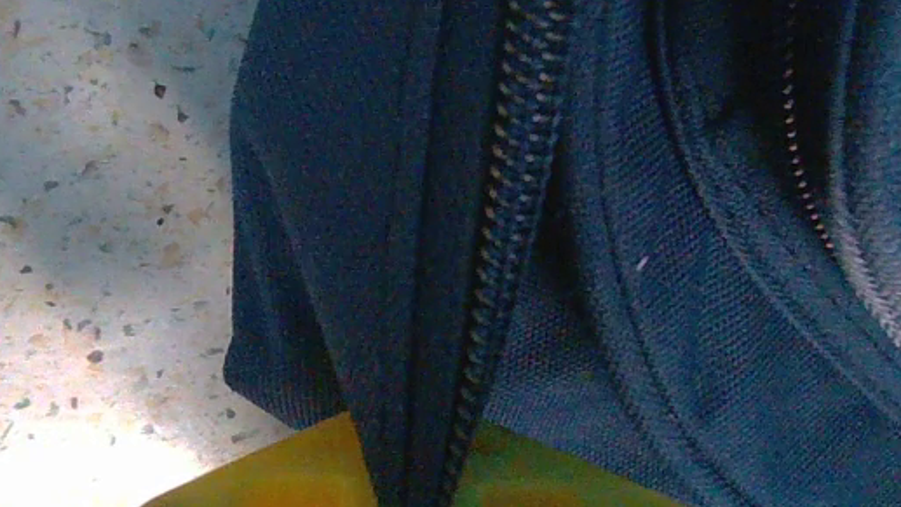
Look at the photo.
finger-to-zipper track at (x=520, y=180) gap (cm)	5.1
